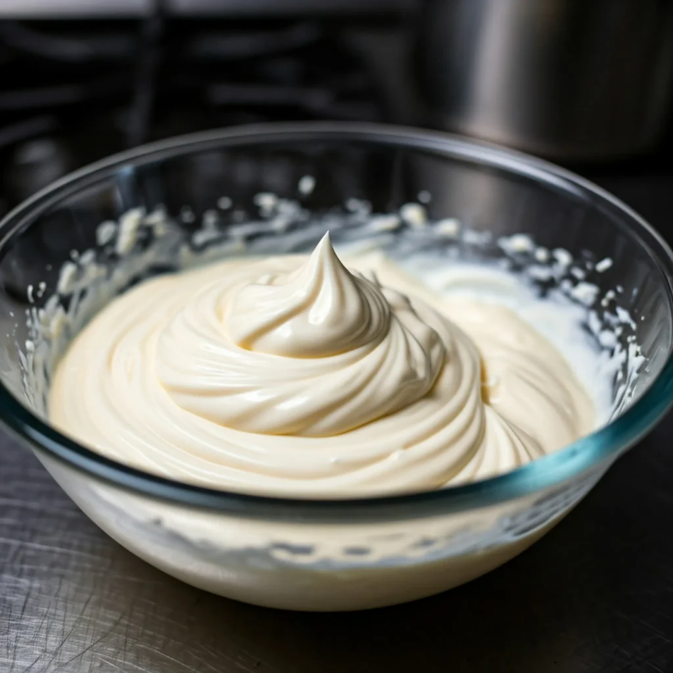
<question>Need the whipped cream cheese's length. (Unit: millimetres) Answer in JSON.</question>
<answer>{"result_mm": 175}</answer>
